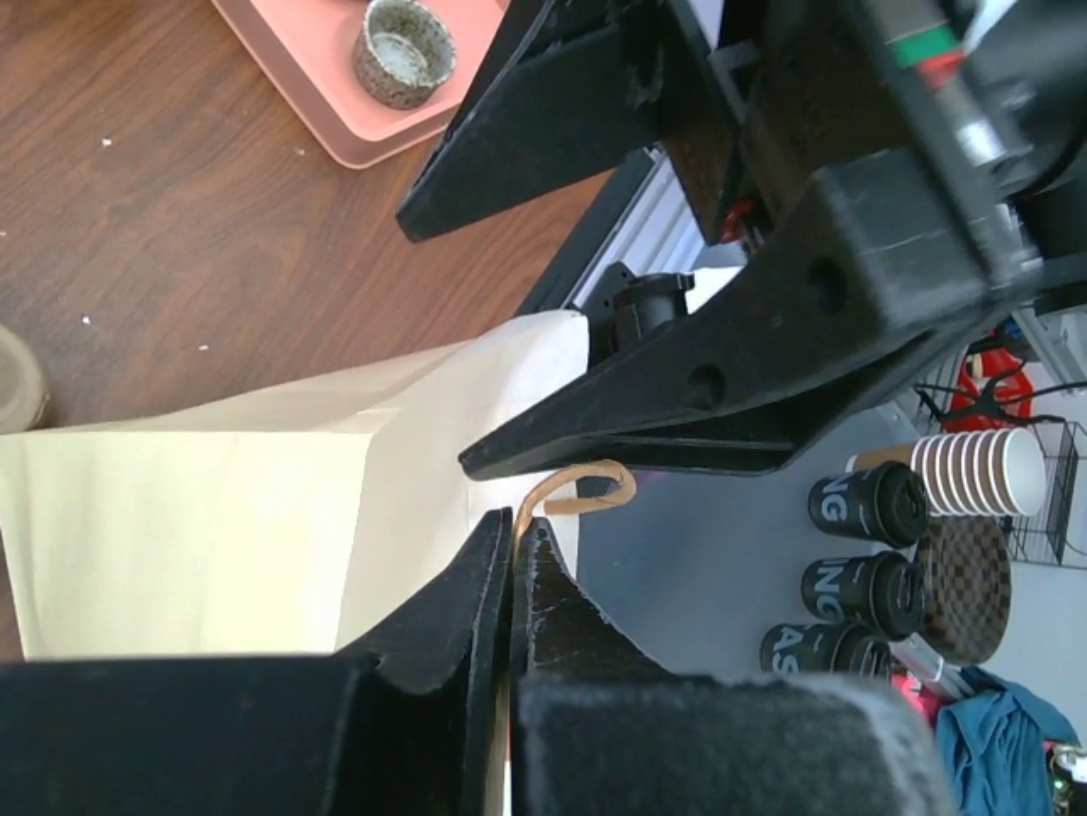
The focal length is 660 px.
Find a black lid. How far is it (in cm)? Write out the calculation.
Location: (901, 492)
Endpoints: (901, 463), (901, 546)
Apparent span = 546 - 463 = 83 px
Physical span ≈ 8.6 cm
Depth = focal length · physical span / apparent span = 660 · 8.6 / 83 = 68.4 cm
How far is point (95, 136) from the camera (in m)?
0.416
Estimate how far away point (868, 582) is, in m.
0.660
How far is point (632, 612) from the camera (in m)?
0.602
